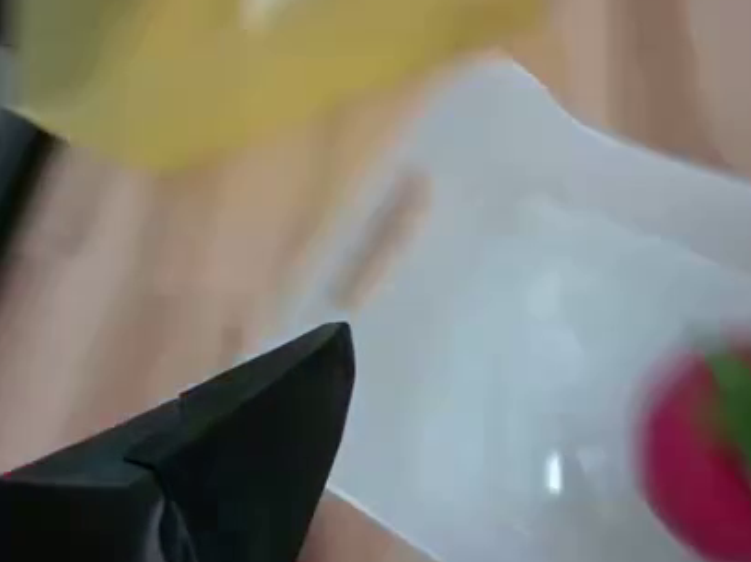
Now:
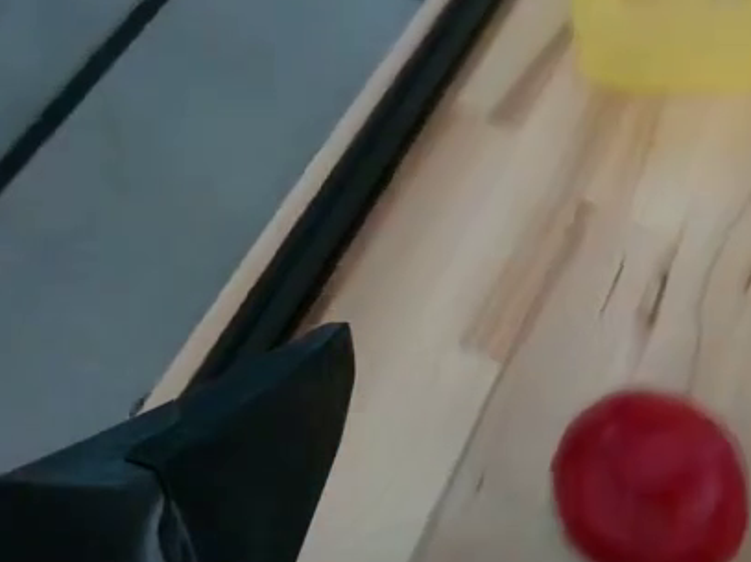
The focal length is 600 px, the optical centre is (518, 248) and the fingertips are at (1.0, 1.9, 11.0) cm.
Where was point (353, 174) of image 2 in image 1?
out of view
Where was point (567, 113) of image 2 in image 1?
[134, 215]
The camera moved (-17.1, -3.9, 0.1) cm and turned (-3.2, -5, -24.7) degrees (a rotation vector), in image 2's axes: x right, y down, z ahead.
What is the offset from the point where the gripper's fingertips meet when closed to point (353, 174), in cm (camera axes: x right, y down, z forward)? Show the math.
Match in image 1: out of view, so can't triangulate
Depth by eye ~ 29.5 cm
Right of the camera = (x - centre x) * depth / focal length = (353 - 518) * 29.5 / 600 = -8.1 cm
Down from the camera = (y - centre y) * depth / focal length = (174 - 248) * 29.5 / 600 = -3.6 cm
From the fingertips = (right, down, depth) - fingertips = (-8.1, -3.6, 29.5) - (1.0, 1.9, 11.0) = (-9.1, -5.5, 18.5) cm
Between the fingers? no
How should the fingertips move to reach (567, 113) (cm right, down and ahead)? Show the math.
Match in image 1: (134, 215)
Lens distortion: small
With the camera's turn undone = (134, 215) rotated by (3.2, 5, 24.7) degrees = (252, 43)
Disparity in x = 252 - 567 = -315 px
Pixels from centre = 252 - 518 = -266 px
Depth = (focal length * move right - pixels from centre * move ahead) / disparity = (600 * (-17.1) - (-266) * 0.1) / (-315) = (-10260 - (-26.6)) / (-315) = -10233.4 / (-315) = 32.5 cm
Right of the camera = (x - centre x) * depth / focal length = (567 - 518) * 32.5 / 600 = 2.7 cm
Down from the camera = (y - centre y) * depth / focal length = (113 - 248) * 32.5 / 600 = -7.3 cm
From the fingertips = (right, down, depth) - fingertips = (2.7, -7.3, 32.5) - (1.0, 1.9, 11.0) = (1.7, -9.2, 21.5) cm
Between the fingers? no
